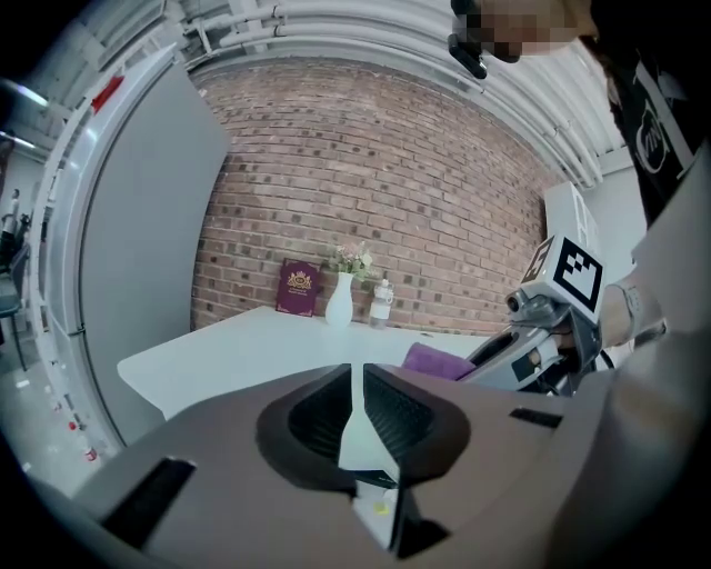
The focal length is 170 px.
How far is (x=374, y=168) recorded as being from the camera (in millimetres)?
717

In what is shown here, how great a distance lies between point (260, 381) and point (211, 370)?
0.087 m

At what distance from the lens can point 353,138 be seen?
2.287 ft

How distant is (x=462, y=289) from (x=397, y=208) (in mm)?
538

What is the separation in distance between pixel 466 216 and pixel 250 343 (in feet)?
3.545

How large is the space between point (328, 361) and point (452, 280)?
2.411 ft

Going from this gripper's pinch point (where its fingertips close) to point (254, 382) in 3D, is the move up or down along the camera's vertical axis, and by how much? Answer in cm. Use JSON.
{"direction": "down", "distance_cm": 10.5}

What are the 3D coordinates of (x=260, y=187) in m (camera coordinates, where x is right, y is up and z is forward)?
(-0.442, 0.446, 0.661)

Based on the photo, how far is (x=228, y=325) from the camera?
397mm

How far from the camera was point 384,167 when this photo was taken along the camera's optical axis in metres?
0.722

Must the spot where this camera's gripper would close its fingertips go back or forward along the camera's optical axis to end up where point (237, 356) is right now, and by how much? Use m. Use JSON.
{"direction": "forward", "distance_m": 0.163}

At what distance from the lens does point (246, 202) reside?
0.657m

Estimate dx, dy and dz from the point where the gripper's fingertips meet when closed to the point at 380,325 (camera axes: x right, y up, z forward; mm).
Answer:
(95, -121, 557)

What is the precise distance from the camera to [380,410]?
0.085 m

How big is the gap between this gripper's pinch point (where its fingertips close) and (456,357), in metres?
0.106

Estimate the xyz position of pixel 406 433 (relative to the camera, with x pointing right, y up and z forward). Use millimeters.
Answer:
(24, -72, 61)

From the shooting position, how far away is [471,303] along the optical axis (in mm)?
807

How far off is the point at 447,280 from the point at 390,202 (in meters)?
0.473

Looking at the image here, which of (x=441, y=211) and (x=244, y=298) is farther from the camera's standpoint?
(x=441, y=211)

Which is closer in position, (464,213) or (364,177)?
(364,177)

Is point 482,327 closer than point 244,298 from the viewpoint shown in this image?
No

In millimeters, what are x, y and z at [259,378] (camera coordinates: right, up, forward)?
(-157, -158, 232)

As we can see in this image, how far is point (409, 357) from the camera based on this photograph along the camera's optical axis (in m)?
0.164

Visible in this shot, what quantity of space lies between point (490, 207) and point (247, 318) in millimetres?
1343

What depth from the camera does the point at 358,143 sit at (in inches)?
27.61
